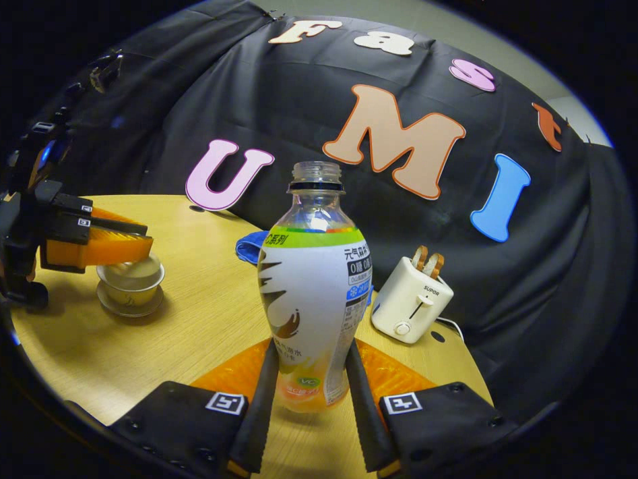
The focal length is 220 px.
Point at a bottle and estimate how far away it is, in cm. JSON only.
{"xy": [315, 270], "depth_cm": 9.1}
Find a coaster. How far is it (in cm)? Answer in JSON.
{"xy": [144, 309], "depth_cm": 21.1}
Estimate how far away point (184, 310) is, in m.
0.267
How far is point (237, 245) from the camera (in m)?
0.524
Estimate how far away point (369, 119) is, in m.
0.518
